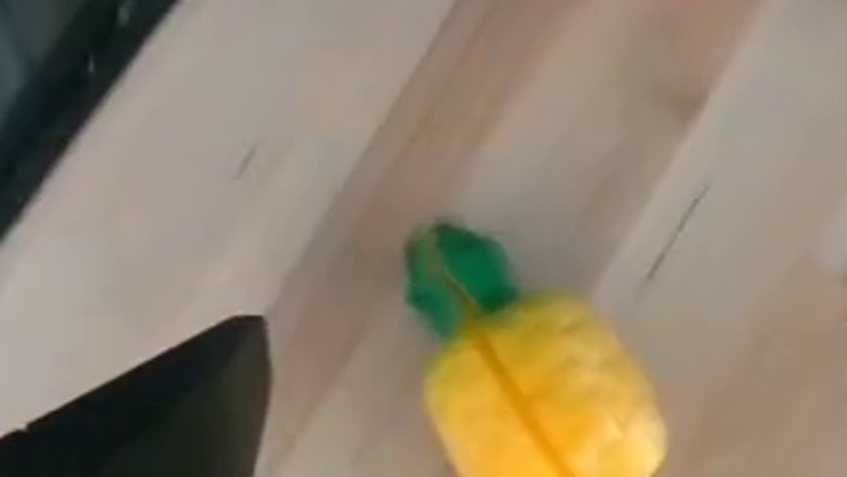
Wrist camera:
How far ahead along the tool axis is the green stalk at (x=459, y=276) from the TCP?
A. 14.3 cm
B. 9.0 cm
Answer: B. 9.0 cm
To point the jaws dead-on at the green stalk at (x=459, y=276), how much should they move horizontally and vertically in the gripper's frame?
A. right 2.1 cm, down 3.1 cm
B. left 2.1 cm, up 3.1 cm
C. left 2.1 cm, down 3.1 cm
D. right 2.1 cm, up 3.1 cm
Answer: C. left 2.1 cm, down 3.1 cm
